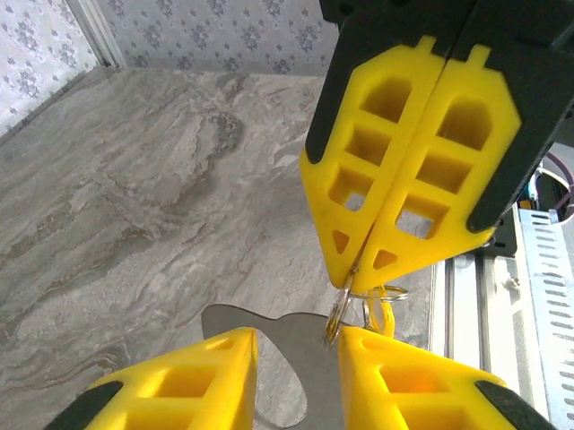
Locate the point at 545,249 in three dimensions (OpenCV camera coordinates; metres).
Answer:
(0.268, 0.036, 0.367)

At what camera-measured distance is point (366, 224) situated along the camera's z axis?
9.0cm

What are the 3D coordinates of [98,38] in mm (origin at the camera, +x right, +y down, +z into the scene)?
(-431, -395, 777)

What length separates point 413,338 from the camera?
321mm

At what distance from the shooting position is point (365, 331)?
0.279 feet

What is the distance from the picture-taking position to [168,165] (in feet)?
1.70

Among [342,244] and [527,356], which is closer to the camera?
[342,244]

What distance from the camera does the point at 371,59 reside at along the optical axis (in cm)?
8.4

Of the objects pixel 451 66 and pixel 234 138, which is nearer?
pixel 451 66

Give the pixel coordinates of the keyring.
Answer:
(341,309)

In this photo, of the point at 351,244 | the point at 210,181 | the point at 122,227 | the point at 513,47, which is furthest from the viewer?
the point at 210,181

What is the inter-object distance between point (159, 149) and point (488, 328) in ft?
1.62

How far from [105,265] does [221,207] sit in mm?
153

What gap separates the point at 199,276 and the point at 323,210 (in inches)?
12.66

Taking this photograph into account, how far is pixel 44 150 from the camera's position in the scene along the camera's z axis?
0.57 metres

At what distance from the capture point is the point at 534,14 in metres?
0.07

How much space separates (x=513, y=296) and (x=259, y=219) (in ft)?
0.92

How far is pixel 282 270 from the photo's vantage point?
38.2 cm
